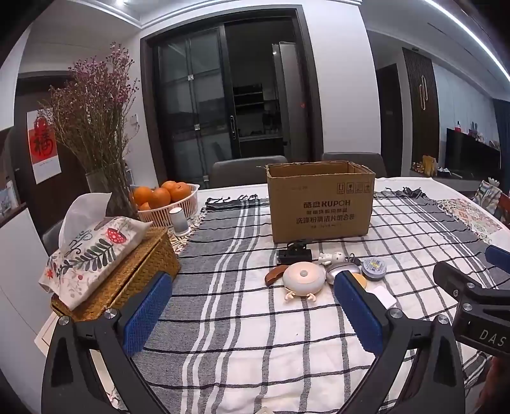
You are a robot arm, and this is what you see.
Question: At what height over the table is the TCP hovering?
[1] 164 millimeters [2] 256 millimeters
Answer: [1]

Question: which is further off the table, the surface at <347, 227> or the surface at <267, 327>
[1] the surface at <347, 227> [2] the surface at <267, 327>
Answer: [1]

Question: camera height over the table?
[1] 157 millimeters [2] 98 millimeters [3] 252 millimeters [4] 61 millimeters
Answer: [3]

